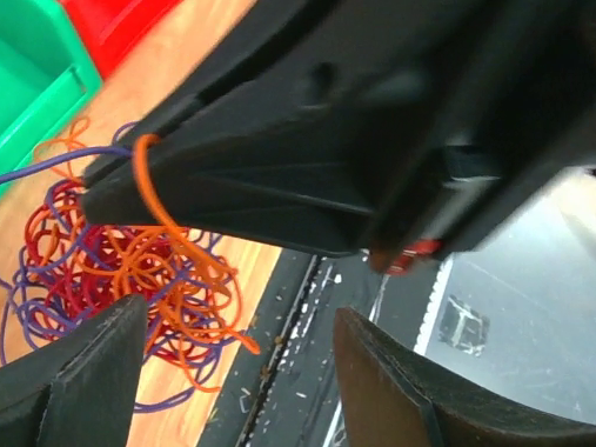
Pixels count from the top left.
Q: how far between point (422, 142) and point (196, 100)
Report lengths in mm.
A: Close to 52mm.
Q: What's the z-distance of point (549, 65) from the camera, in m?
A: I'd estimate 0.095m.
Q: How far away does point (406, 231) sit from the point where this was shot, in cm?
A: Roughly 12.8cm.
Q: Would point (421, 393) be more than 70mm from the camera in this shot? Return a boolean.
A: True
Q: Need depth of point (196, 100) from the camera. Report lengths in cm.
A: That's 12.0cm.
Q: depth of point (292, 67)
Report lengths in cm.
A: 10.4cm from the camera.
